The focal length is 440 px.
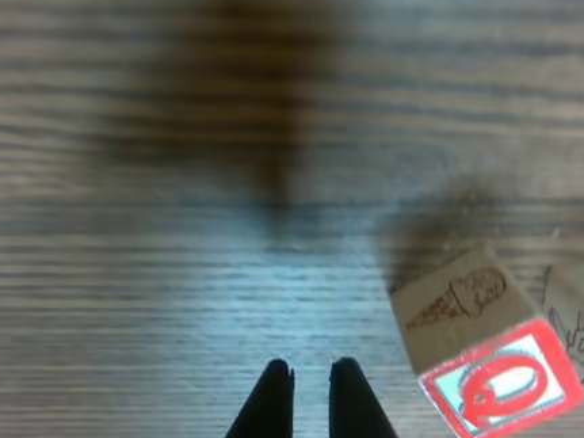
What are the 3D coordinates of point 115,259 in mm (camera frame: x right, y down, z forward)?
(-45, 10, 114)

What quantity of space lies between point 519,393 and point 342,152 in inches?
2.63

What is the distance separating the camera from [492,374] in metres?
0.09

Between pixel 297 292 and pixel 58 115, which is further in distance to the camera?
pixel 297 292

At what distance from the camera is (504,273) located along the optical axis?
104 mm

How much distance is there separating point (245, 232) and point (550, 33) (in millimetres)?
81

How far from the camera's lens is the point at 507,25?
0.09 m

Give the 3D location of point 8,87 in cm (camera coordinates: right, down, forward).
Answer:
(-6.0, -2.8, 9.5)

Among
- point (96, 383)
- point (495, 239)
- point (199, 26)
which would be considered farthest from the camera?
point (96, 383)

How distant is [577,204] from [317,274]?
0.07 metres

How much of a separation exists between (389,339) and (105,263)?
81 mm

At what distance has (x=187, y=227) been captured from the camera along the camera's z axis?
0.361 feet

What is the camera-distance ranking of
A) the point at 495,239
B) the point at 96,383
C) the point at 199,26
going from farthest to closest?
the point at 96,383 > the point at 495,239 > the point at 199,26

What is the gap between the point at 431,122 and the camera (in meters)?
0.10

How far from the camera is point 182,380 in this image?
133 millimetres

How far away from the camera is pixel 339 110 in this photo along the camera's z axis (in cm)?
9.8

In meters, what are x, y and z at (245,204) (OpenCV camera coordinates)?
(-0.011, -0.004, 0.107)

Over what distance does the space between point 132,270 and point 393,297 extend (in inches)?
2.73

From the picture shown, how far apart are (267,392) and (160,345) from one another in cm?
6.0

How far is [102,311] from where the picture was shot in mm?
121

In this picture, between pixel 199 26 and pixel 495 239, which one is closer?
pixel 199 26

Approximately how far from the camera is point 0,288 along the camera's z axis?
0.12 metres
